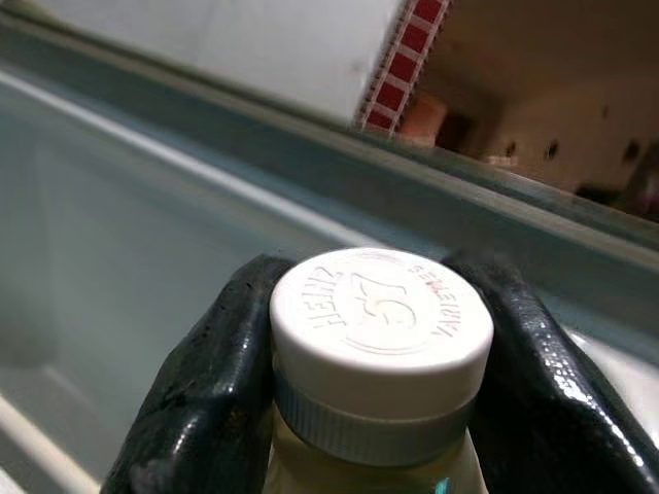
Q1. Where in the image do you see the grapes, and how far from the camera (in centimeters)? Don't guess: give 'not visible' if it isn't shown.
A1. not visible

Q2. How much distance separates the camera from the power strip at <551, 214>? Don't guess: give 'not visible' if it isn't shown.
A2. not visible

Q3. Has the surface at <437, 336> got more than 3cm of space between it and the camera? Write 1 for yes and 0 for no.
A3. 1

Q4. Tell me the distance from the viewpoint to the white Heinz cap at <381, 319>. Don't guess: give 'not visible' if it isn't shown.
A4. Approximately 6cm

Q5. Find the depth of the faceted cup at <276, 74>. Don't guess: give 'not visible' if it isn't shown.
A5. not visible

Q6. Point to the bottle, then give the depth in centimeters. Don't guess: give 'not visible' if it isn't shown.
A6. <375, 411>, 6cm

